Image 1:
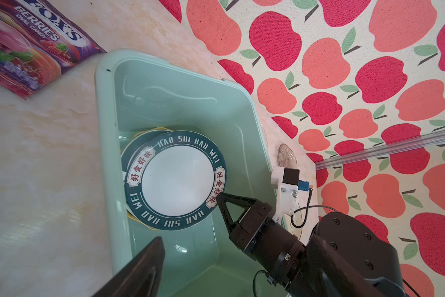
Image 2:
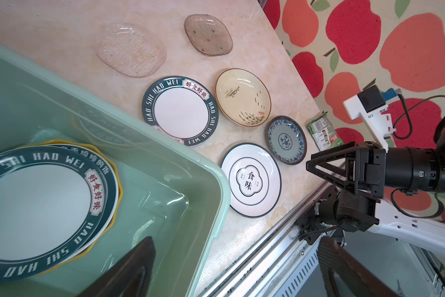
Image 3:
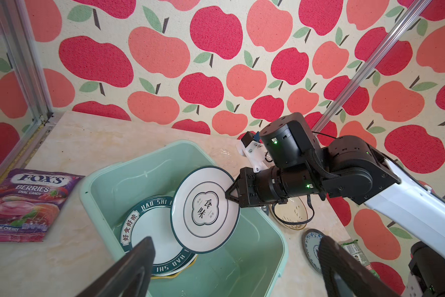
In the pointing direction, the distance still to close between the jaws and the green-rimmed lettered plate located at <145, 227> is 0.229 meters.
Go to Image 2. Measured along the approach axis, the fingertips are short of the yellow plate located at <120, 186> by 0.196 meters.
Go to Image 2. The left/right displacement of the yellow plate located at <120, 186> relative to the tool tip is 0.219 meters left.
